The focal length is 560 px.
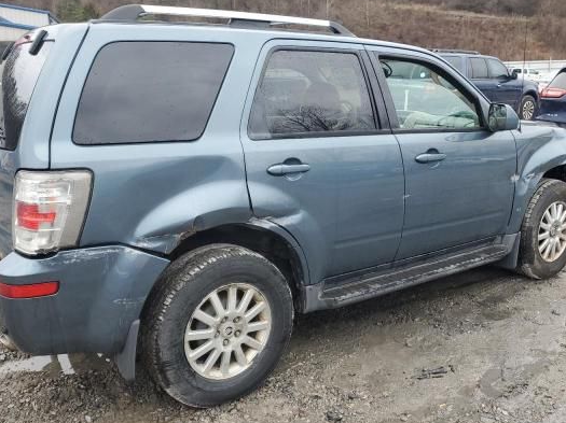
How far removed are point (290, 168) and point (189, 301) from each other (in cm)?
83

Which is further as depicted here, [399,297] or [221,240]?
[399,297]

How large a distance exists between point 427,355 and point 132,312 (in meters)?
1.83

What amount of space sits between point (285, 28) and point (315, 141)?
786 millimetres

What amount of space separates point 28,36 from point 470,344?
310 centimetres

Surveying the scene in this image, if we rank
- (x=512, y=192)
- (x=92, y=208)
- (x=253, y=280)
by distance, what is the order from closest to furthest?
(x=92, y=208), (x=253, y=280), (x=512, y=192)

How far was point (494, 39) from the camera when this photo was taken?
7789 centimetres

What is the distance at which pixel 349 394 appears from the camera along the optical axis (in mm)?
3001

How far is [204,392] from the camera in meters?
2.76

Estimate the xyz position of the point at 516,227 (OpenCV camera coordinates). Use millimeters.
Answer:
(1752, 120, 4260)

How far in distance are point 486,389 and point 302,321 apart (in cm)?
126

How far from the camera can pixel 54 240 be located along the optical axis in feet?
7.57

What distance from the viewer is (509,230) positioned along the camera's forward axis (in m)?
4.21

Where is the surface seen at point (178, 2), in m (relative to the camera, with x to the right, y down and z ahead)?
(-13.75, -27.51, 73.28)

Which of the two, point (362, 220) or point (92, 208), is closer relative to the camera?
point (92, 208)

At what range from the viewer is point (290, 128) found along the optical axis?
298 centimetres

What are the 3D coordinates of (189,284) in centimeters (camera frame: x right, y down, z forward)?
(-43, 34, 259)

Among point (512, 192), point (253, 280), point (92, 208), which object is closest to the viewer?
point (92, 208)

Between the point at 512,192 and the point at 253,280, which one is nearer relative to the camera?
the point at 253,280

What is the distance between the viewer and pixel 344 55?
328cm

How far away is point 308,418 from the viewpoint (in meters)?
2.80

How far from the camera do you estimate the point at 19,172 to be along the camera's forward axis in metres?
2.32

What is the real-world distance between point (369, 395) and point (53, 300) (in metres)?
1.67
